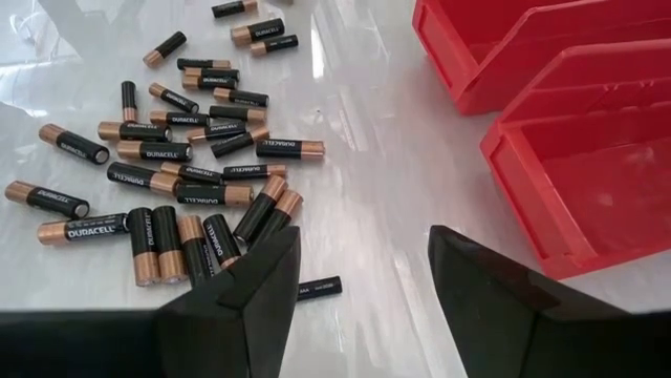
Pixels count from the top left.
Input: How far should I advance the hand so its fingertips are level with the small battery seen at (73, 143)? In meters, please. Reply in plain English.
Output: The axial distance from the jaws to the small battery seen at (73, 143) is 0.135 meters.
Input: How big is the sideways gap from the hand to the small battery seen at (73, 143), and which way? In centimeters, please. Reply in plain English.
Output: Seen from the wrist camera, the small battery seen at (73, 143) is offset from the fingertips by 19.3 centimeters left.
